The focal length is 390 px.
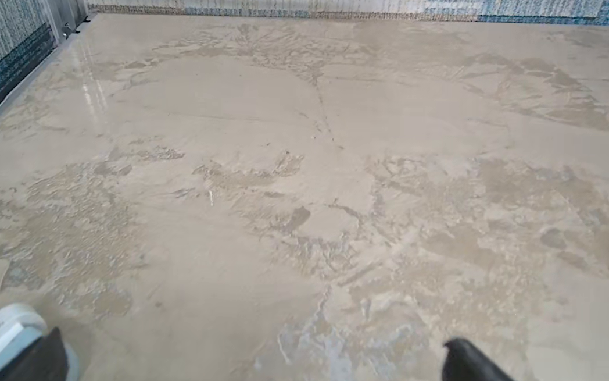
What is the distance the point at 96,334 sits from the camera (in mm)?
182

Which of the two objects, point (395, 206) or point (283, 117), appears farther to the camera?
point (283, 117)

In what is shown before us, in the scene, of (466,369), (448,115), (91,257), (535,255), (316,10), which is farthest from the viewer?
(316,10)

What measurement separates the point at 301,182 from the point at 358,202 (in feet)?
0.12

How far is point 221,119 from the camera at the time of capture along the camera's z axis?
29.6cm

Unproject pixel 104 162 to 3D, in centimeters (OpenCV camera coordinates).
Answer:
(-14.0, -1.8, 25.7)

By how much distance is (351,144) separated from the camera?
0.938 feet

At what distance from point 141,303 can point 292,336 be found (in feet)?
0.25

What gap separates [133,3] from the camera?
43.6 centimetres

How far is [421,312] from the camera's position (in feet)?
0.67

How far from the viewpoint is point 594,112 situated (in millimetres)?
331

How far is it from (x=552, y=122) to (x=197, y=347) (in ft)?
0.97

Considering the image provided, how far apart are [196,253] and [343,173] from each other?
0.352 feet

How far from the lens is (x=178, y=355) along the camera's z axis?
0.590 feet

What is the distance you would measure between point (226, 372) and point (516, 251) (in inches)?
6.46

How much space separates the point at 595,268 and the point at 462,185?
73 millimetres

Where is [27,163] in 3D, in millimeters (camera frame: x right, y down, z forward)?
(-193, -18, 250)

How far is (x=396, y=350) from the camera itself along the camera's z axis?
192mm

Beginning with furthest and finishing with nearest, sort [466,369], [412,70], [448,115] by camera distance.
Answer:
[412,70], [448,115], [466,369]

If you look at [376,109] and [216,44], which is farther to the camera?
[216,44]

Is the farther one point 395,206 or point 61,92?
point 61,92

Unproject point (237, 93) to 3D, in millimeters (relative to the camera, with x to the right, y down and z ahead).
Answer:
(-59, -78, 320)

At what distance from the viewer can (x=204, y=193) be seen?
9.60 inches
